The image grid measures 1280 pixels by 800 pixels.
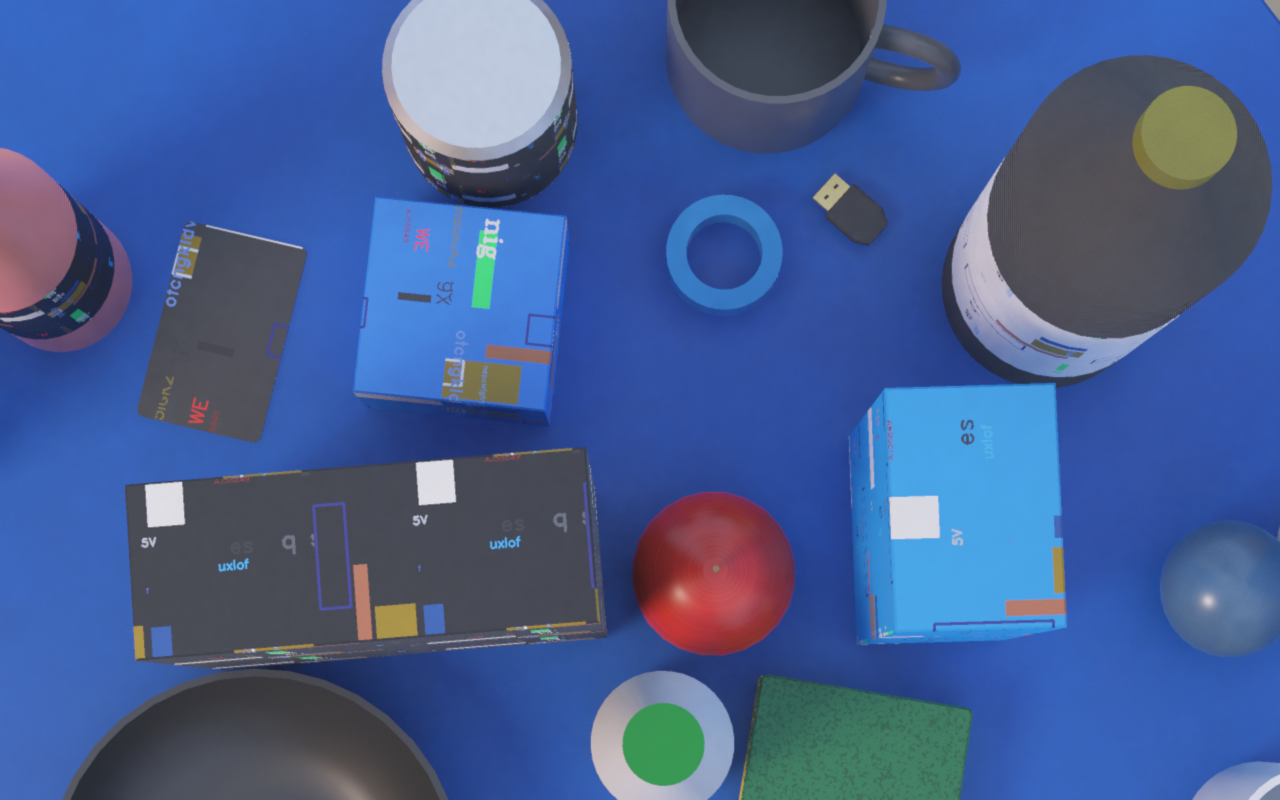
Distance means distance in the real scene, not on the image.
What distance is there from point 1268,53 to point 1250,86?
0.017 metres

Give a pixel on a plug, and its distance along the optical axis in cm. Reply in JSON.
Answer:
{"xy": [851, 211], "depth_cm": 116.6}

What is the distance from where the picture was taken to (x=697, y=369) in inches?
45.93

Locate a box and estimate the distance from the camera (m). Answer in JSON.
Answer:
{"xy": [366, 560], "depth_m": 0.960}

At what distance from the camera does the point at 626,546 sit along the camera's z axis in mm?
1158

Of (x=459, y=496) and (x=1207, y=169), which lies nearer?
(x=1207, y=169)

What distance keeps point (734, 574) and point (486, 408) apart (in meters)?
0.122

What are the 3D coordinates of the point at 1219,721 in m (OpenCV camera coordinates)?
(0.242, 0.135, 1.150)

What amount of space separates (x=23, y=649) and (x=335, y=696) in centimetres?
14.2

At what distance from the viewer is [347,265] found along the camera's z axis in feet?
3.844

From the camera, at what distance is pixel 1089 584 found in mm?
1156

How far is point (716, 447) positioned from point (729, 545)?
0.076 metres

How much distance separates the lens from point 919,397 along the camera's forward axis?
38.85 inches

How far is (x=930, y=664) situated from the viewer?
115.2cm

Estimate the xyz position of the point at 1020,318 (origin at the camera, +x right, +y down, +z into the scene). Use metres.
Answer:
(0.143, -0.031, 1.035)

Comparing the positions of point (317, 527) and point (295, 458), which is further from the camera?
point (295, 458)

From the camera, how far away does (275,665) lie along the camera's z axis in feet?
3.781

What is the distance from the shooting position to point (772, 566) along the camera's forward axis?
1.103m

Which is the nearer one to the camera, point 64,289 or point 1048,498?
point 1048,498
